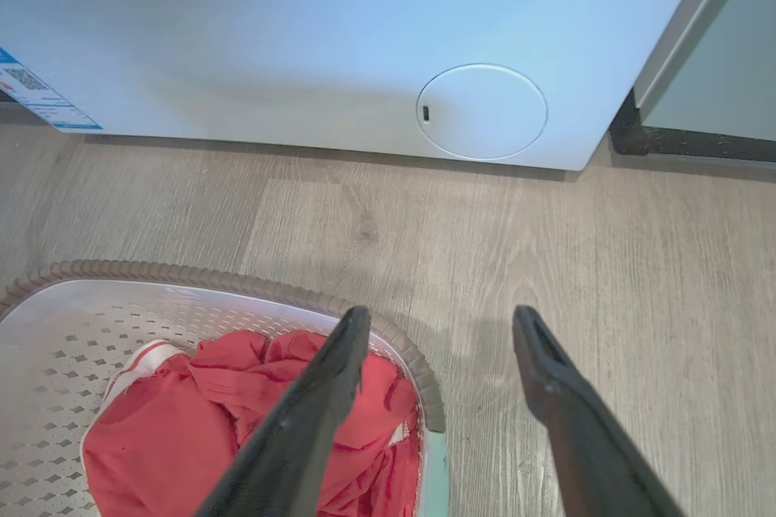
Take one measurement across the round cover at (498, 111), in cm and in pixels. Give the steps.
Real size ≈ 10.7 cm
Endpoints: (417, 111), (546, 111)
Size in pixels = 546 − 417 = 129 px
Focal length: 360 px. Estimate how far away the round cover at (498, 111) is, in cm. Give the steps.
Depth = focal length × real size ÷ size in pixels = 360 × 10.7 ÷ 129 = 29.9 cm
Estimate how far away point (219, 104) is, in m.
0.326
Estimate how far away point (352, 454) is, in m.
0.245
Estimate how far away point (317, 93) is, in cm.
29.7
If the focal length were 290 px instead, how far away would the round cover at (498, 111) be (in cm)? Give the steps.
Depth = focal length × real size ÷ size in pixels = 290 × 10.7 ÷ 129 = 24.1 cm
